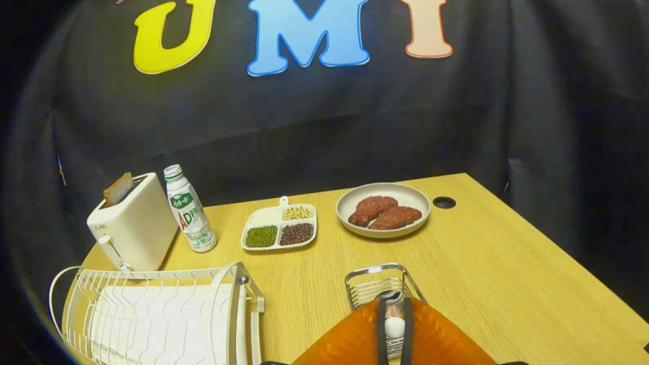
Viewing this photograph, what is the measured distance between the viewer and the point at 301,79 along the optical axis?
2.351 feet

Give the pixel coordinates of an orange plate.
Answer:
(442, 345)

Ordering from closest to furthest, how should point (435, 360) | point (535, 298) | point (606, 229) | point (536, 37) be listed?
point (435, 360)
point (535, 298)
point (606, 229)
point (536, 37)

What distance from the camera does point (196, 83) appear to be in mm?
661

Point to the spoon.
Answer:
(395, 327)

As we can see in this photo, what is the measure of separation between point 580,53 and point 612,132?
0.298 m

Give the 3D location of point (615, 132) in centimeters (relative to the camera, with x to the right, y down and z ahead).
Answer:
(73.5, -17.9, 37.3)

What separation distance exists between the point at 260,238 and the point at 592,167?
34.70 inches

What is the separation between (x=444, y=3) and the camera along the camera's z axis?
2.130 feet

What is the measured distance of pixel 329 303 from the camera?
330 millimetres

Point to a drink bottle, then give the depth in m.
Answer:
(189,210), 0.454 m

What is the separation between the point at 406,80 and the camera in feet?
2.456

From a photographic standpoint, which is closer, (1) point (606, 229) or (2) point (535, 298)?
(2) point (535, 298)

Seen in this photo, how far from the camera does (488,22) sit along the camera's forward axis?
66.0 cm

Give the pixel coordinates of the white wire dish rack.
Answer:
[155, 325]

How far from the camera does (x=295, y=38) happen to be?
665 millimetres

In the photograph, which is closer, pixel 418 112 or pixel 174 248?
pixel 174 248

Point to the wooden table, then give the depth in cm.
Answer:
(524, 284), 26.5 cm

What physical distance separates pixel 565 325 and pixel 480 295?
13.0 cm

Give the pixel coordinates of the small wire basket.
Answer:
(375, 283)

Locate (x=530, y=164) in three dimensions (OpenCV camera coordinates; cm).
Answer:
(67.3, -8.0, 69.9)

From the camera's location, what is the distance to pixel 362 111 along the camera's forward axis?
0.772m

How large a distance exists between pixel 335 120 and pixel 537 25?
792mm
